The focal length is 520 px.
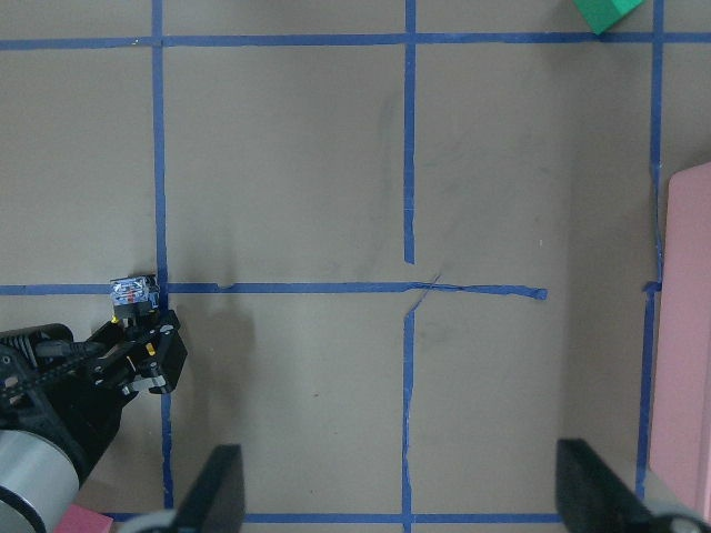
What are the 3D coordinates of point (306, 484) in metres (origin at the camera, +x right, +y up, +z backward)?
(-0.051, -0.218, -0.519)

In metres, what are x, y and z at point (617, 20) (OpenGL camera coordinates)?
(0.228, 0.217, -0.449)

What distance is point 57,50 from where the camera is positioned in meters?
0.495

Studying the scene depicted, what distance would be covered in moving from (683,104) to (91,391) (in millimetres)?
573

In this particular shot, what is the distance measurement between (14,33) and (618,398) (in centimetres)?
68.8

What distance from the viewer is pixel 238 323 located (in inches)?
20.09

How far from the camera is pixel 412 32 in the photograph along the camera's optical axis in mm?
489

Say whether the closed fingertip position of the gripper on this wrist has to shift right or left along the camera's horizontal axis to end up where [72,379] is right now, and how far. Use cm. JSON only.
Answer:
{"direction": "left", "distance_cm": 21.4}

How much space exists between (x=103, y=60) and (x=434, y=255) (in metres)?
0.371

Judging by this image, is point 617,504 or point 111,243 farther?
point 111,243

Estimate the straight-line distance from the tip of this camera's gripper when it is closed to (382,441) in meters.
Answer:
0.373

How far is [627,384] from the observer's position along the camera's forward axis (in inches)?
19.99

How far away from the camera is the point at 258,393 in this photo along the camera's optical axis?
0.514 m

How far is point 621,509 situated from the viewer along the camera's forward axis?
11.0cm

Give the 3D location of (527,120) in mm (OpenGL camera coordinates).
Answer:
(163, 141, -492)

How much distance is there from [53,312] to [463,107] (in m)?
0.451

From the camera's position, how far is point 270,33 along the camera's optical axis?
0.491 metres

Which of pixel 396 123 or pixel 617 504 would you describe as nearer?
pixel 617 504

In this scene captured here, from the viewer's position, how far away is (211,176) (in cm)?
50.1

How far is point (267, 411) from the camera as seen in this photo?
1.691 ft

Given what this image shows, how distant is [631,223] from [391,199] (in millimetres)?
233

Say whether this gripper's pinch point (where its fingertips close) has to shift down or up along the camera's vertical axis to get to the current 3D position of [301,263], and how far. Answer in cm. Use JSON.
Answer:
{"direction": "up", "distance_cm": 6.2}

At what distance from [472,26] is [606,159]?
180 mm

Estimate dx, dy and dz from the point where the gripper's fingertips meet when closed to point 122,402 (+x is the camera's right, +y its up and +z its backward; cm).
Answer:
(-19.5, -4.7, -24.2)
